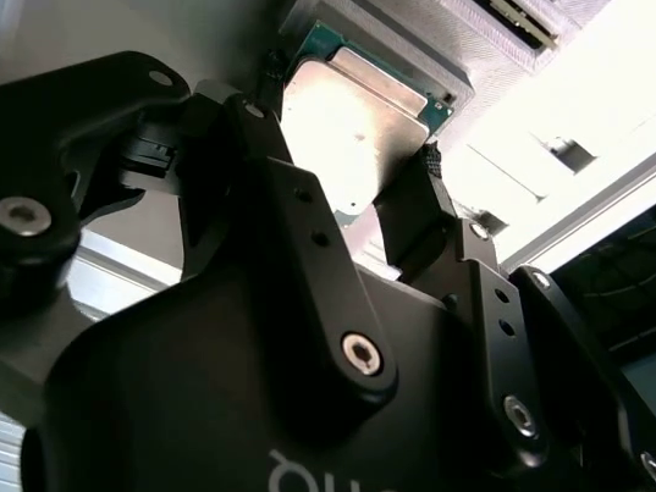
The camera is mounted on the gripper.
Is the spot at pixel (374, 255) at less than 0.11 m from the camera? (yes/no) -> No.
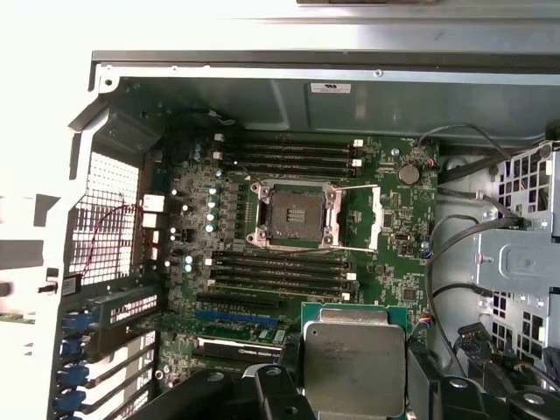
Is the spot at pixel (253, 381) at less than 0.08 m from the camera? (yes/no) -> No.
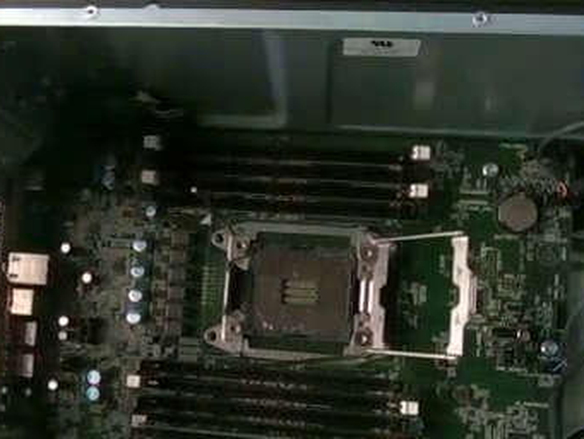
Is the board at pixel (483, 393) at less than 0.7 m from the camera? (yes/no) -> Yes.
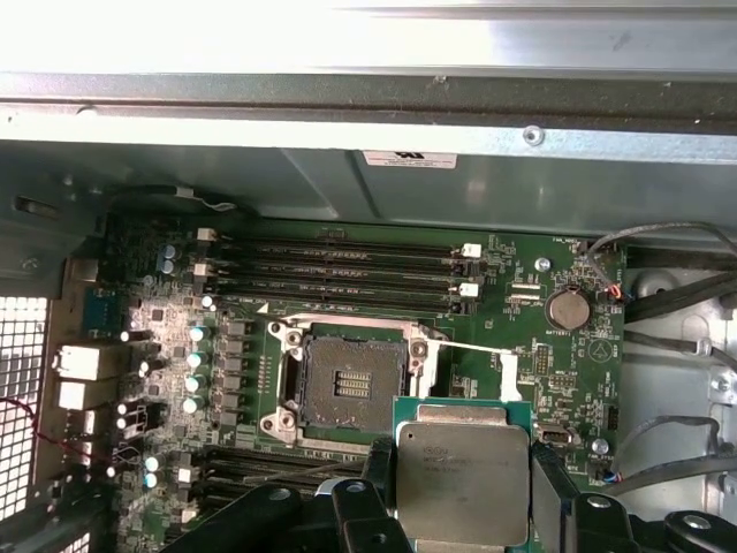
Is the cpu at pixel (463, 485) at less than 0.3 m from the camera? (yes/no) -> Yes.
